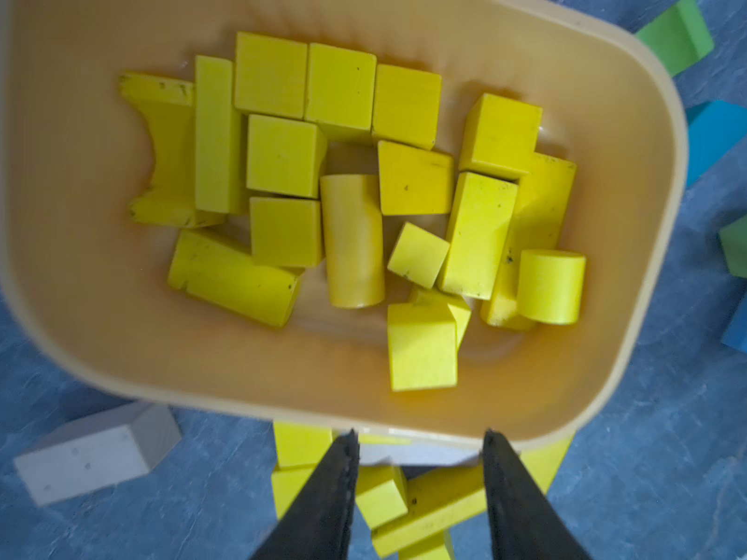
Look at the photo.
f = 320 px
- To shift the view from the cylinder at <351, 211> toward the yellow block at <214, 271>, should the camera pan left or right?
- left
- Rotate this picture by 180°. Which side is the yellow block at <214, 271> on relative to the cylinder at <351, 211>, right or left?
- right
